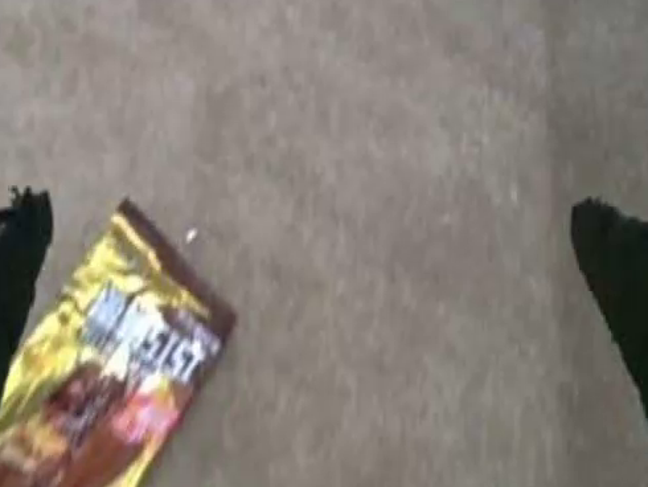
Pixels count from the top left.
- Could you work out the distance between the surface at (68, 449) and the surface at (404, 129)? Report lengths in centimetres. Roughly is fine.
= 27
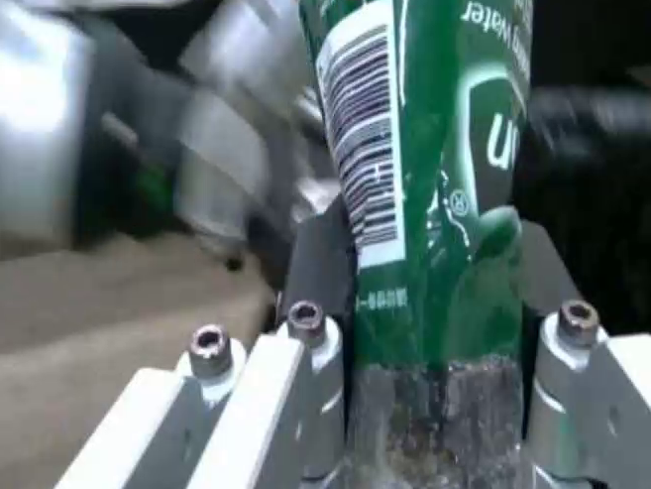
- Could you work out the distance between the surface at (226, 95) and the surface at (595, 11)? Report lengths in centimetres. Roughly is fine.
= 72
